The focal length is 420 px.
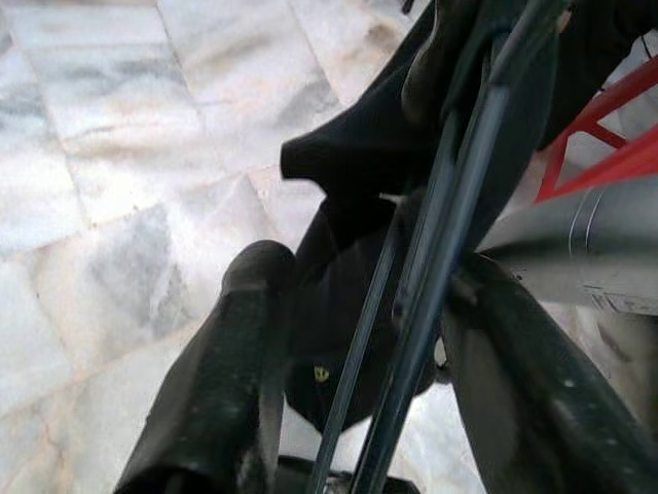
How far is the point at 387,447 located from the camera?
0.078m

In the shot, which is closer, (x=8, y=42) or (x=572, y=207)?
(x=572, y=207)

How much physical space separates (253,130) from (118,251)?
0.385 metres

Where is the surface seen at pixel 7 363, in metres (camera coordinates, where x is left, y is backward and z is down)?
(0.546, -0.692, 0.188)

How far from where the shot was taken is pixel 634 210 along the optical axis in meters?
0.294

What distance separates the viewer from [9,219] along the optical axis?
30.50 inches

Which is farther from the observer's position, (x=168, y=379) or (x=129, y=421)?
(x=129, y=421)

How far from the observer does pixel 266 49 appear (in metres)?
1.022

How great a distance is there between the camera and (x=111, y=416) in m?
0.691

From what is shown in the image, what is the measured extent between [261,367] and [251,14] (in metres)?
1.186

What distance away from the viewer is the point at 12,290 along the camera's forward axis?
2.406 feet

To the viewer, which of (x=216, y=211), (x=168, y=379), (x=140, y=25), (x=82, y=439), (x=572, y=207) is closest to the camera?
(x=168, y=379)

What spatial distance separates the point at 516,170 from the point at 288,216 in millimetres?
792

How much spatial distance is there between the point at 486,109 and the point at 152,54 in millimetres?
1079

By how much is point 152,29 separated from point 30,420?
0.860m

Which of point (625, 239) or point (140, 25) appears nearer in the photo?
point (625, 239)

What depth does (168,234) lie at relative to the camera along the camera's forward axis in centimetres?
81.9

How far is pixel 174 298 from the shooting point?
0.777 meters

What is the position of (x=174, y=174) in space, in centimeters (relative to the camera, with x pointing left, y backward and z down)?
(33.4, -86.6, -15.8)

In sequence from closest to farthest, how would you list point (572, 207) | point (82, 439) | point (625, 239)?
point (625, 239) → point (572, 207) → point (82, 439)

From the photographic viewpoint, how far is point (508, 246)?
1.301 ft

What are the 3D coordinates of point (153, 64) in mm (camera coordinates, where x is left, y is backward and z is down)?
(415, -948, -428)

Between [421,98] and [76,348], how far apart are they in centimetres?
79.4
